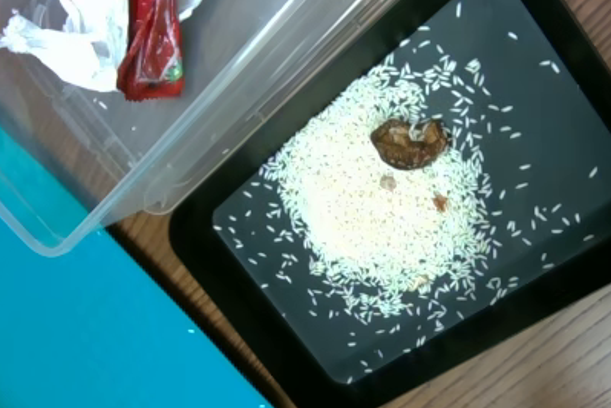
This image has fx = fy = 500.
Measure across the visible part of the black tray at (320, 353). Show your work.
Physical size ≈ 28.4 cm
Opposite edges: (236, 325), (610, 74)
Size in pixels = sqrt((610 - 236)^2 + (325 - 74)^2) = 450 px
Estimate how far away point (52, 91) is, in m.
0.363
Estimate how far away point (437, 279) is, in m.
0.333
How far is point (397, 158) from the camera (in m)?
0.306
